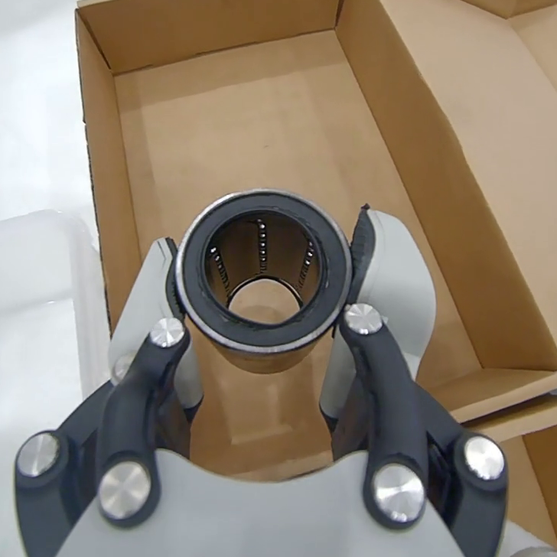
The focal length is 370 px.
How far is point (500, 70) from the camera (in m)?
0.286
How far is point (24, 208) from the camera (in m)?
0.277
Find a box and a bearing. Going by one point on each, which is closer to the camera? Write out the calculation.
Box: at (261, 104), depth ≈ 30.1 cm
Bearing: at (261, 330), depth ≈ 10.2 cm
Compare the depths: 10.2 < 30.1
Closer: bearing
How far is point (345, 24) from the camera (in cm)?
30.9
